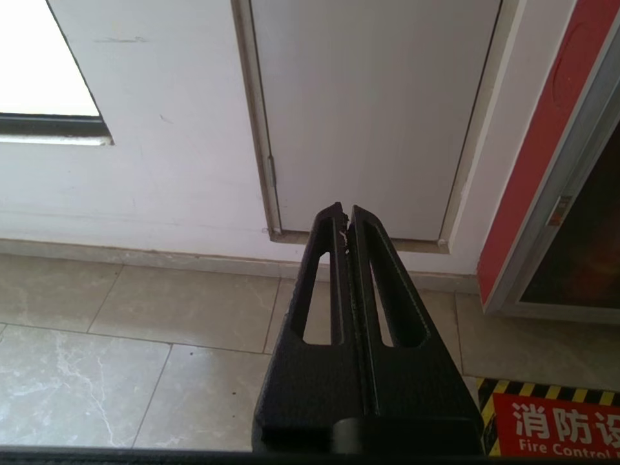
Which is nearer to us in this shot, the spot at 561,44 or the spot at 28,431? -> The spot at 561,44
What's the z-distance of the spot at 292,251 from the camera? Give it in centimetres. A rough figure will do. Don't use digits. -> One hundred forty-one centimetres
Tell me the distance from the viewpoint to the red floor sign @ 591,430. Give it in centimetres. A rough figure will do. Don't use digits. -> One hundred ten centimetres
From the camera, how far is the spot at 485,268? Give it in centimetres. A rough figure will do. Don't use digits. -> One hundred twenty-one centimetres
